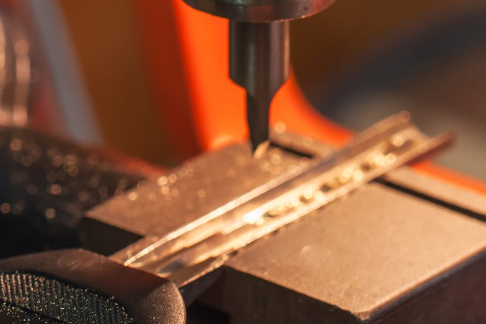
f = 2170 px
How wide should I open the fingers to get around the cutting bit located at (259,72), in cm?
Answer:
0.7
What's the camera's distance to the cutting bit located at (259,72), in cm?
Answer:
25.0
